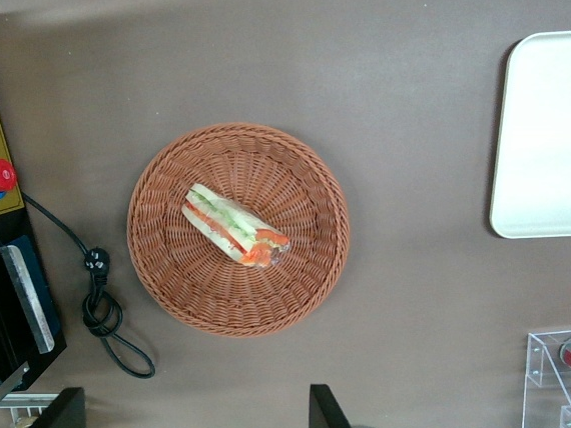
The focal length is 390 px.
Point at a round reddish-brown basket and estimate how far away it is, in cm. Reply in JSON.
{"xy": [160, 264], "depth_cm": 54.9}
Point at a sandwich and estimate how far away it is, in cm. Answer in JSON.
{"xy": [230, 226], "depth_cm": 47.3}
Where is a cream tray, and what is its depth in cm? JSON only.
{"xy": [536, 134], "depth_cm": 51.7}
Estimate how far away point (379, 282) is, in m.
0.577
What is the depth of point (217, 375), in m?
0.621
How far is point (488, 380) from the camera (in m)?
0.610
